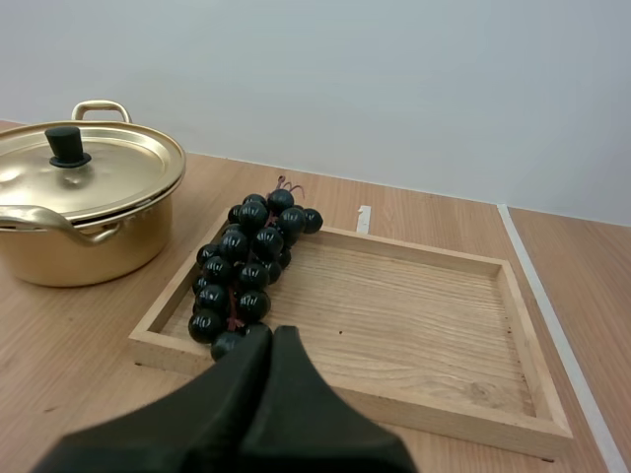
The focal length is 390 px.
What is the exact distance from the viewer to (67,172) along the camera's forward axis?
28.2cm

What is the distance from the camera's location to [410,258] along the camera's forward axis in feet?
1.132

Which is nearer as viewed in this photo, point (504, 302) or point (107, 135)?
point (504, 302)

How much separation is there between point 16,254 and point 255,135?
0.290 metres

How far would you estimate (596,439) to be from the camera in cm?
23.5

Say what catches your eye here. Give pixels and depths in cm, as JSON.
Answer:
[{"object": "wooden tray", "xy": [413, 341], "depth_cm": 27.4}]

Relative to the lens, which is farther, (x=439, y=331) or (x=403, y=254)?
(x=403, y=254)

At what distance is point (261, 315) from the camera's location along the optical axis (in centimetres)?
24.4

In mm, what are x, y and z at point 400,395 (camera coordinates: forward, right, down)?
(220, 47, 90)

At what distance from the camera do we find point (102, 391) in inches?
9.06

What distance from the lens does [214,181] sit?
452 mm

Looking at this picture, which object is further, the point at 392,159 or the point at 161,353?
the point at 392,159

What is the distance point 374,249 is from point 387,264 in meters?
0.018

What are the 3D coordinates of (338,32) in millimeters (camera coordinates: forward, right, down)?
(394, 21, -215)

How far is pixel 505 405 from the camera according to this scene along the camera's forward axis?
9.37 inches

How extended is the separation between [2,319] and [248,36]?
1.132 ft

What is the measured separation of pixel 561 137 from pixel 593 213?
11.2 cm

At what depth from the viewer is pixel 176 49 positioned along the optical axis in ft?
1.426
